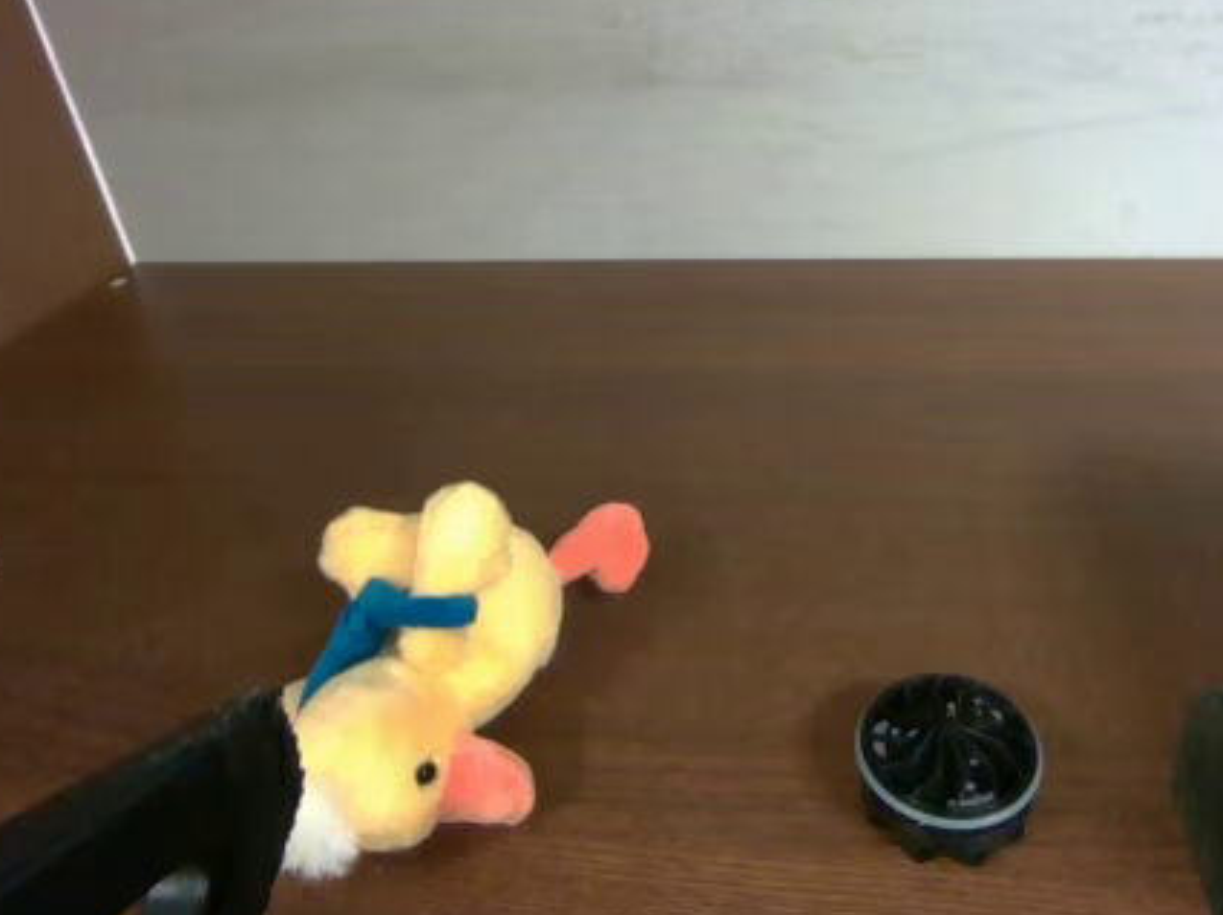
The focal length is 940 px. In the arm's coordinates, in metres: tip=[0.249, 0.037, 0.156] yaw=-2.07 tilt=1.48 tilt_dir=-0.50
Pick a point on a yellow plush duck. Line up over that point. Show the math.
Yellow plush duck: at (447, 576)
Where the gripper would land: below the image
Offset right in the image ≈ -0.092 m
Offset up in the image ≈ 0.147 m
Image right, in the arm's axes = (cos(yaw), sin(yaw)) = (cos(-2.07), sin(-2.07)) = (-0.479, -0.878)
Image up, in the arm's axes = (-sin(yaw), cos(yaw)) = (0.878, -0.479)
Move = offset right × image right + offset up × image up = -0.092 × (-0.479, -0.878) + 0.147 × (0.878, -0.479) = (0.173, 0.010) m
Target = tip + move = (0.249, 0.037) + (0.173, 0.010) = (0.422, 0.047) m
Distance to move = √(0.173² + 0.010²) = 0.173 m
Lined up before the move (within 0.02 m)? 0.173 ≥ 0.02, so no
